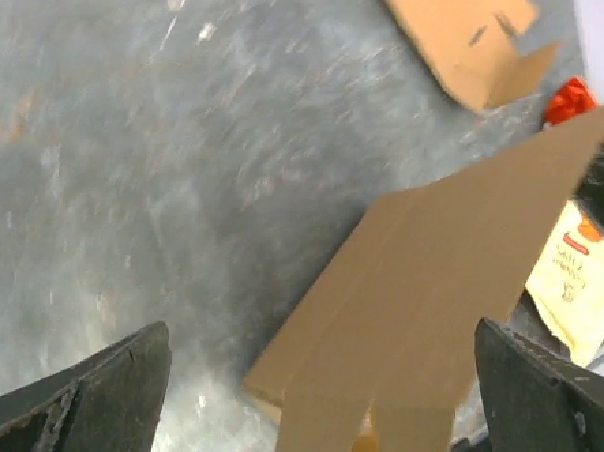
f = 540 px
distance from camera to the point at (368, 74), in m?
Roughly 0.434 meters

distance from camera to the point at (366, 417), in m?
Roughly 0.225 meters

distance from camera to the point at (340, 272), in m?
Roughly 0.352 meters

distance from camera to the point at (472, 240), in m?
Roughly 0.259 meters

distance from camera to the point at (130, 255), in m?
Roughly 0.313 meters

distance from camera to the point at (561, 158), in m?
Roughly 0.250 meters

